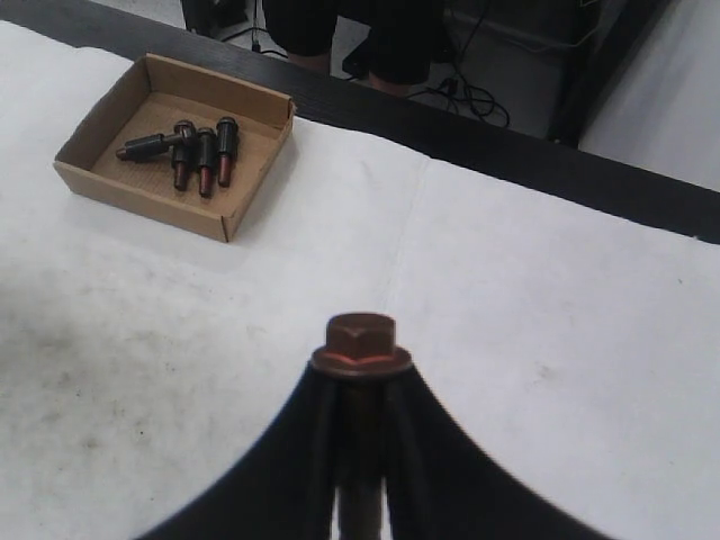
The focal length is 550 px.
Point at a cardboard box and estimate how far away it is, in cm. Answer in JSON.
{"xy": [161, 90], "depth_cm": 56.5}
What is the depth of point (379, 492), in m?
0.116
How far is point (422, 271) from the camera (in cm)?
49.0
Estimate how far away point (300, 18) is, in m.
1.056
